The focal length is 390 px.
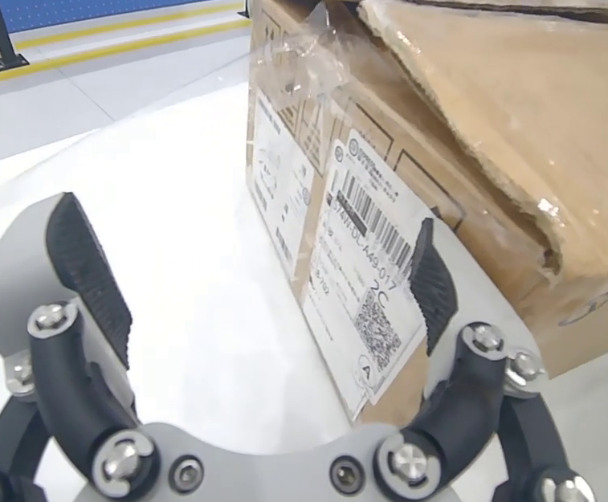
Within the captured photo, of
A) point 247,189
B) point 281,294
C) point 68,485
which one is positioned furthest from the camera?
point 247,189

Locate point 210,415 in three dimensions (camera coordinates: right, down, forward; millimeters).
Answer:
(-51, 90, 216)

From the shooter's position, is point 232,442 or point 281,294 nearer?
point 232,442

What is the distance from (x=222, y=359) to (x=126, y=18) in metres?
2.281

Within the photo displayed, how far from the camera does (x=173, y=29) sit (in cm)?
198.2

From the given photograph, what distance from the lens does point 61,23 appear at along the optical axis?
1.621 meters

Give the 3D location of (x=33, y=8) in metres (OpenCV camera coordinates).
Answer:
(-1.246, -1.111, 1.501)

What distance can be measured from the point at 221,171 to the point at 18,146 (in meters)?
1.313

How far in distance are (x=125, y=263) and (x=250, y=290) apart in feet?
0.303

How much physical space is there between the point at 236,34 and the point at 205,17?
0.909ft

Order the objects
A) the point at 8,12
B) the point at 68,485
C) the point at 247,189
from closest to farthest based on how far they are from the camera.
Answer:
1. the point at 68,485
2. the point at 247,189
3. the point at 8,12

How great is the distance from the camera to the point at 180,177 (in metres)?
0.332

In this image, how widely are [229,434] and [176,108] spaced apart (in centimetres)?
33.6

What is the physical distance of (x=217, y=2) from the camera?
7.158ft

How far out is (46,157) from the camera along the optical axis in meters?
0.322

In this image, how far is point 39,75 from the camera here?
1.545 m

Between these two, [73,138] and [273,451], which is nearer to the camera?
[273,451]

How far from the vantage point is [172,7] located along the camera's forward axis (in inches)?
77.05

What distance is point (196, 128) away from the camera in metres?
0.382

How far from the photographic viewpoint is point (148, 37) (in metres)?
1.875

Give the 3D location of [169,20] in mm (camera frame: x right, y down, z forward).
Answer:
(-786, -1352, 2038)

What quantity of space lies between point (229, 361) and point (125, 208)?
0.510ft

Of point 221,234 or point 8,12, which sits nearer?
point 221,234
